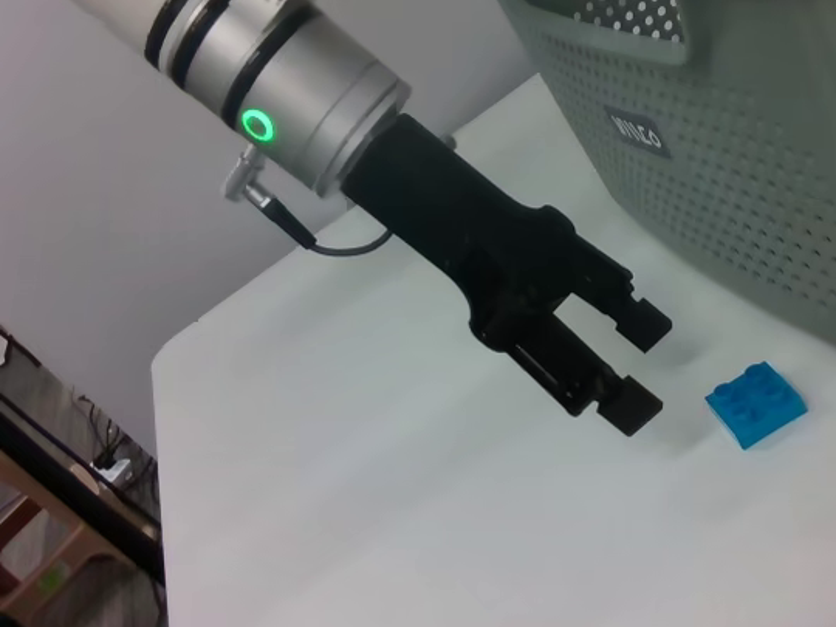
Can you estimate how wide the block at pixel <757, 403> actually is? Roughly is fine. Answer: 3 cm
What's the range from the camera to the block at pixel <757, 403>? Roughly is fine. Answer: 39 cm
